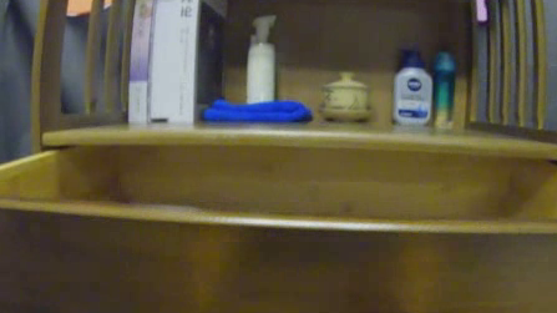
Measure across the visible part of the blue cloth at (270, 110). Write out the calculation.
Real size ≈ 13.6 cm
Edge pixels: (207, 110), (308, 110)
Size in the image = 308 − 207 = 101 px
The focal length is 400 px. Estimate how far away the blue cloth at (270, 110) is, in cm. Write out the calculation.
Distance = focal length × real size / size in the image = 400 × 13.6 / 101 = 53.9 cm
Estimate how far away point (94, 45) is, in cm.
40.3
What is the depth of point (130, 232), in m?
0.136
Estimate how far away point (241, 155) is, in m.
0.382
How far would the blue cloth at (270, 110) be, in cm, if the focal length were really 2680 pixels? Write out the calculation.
Distance = focal length × real size / size in the image = 2680 × 13.6 / 101 = 360.9 cm
